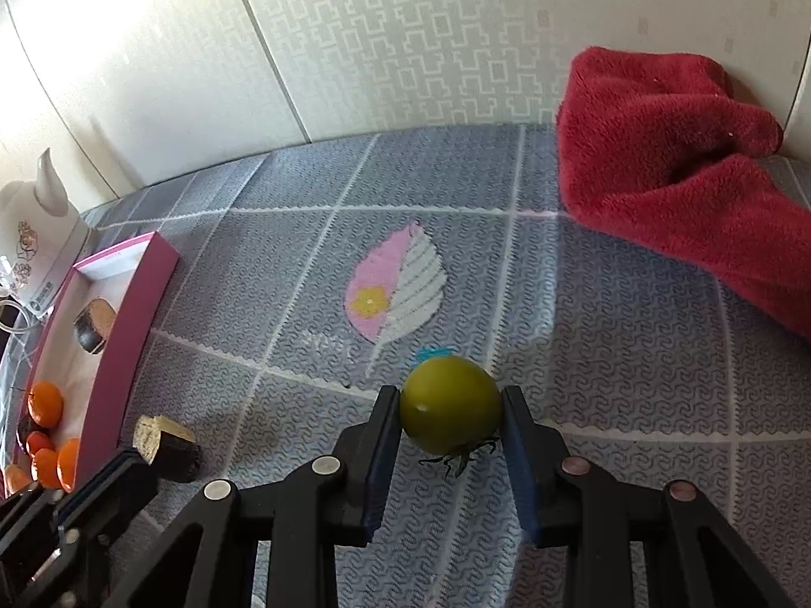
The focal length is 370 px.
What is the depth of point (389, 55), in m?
0.203
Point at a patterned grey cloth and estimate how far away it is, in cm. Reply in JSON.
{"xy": [661, 378], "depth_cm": 12.3}
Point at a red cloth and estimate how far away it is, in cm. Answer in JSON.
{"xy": [658, 144], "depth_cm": 12.2}
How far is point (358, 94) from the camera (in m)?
0.233
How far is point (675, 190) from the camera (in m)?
0.121
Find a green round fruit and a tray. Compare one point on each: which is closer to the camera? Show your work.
Green round fruit: at (449, 397), depth ≈ 10.1 cm
Tray: at (141, 276), depth ≈ 18.1 cm
Comparison: 10.1 < 18.1
Answer: green round fruit
